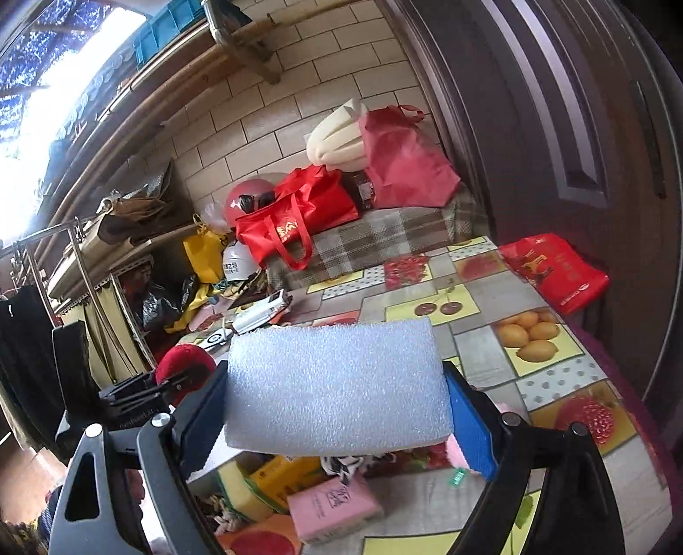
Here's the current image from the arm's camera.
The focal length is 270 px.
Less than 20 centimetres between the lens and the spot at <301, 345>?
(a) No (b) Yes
b
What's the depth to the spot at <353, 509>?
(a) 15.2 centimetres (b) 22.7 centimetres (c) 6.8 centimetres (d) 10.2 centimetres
a
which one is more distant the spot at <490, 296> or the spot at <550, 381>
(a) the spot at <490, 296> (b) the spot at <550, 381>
a
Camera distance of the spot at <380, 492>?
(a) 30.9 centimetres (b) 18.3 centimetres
b
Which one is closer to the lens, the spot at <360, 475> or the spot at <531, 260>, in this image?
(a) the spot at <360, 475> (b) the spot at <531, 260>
a
